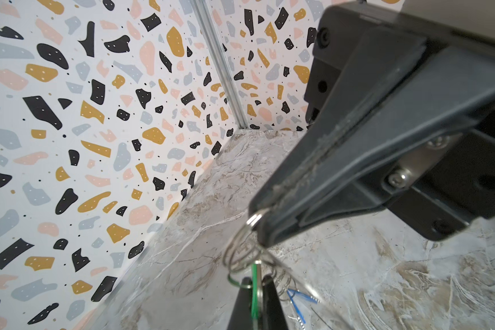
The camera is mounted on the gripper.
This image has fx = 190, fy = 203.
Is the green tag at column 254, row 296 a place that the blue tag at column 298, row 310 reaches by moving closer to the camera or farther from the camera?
Closer
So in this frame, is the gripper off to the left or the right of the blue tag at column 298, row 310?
Left
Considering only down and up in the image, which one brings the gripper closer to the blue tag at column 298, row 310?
Down
